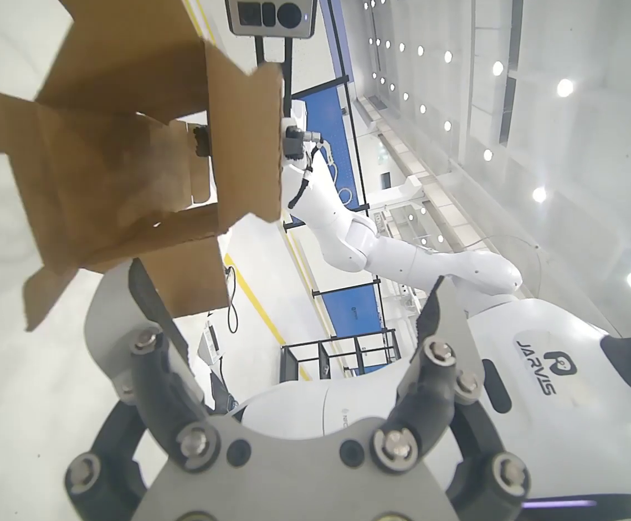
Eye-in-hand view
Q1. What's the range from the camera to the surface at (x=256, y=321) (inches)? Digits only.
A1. 85.7

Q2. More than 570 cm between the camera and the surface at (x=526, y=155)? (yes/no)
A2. No.

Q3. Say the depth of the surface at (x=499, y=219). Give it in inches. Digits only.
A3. 182.7

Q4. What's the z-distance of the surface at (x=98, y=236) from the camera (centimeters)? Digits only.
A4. 13.0

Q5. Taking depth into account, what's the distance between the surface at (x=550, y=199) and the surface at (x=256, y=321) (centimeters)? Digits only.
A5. 429.2

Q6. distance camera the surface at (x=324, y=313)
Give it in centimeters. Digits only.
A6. 434.2

